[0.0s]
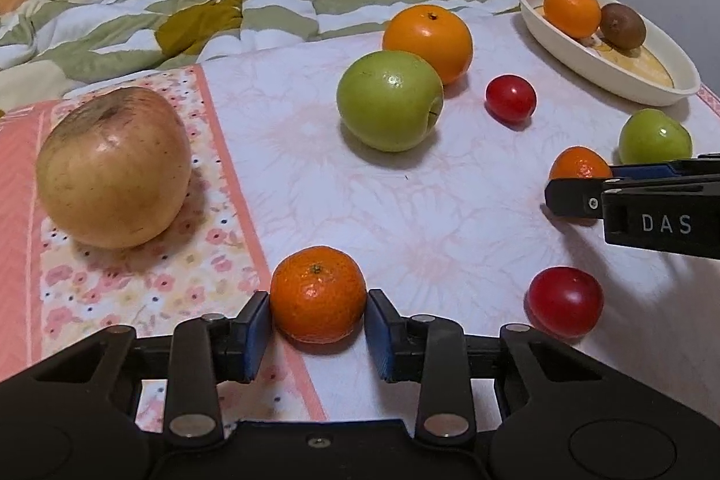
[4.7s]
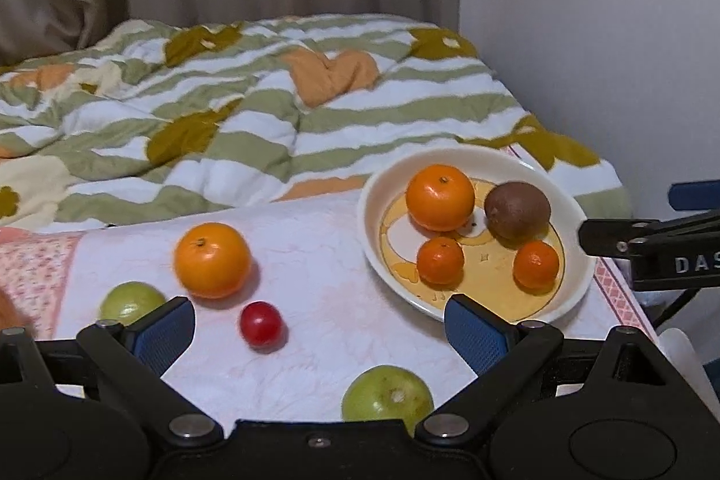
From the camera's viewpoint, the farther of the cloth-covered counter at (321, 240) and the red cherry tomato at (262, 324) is the cloth-covered counter.
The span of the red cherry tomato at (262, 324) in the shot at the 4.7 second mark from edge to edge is 2.9 centimetres.
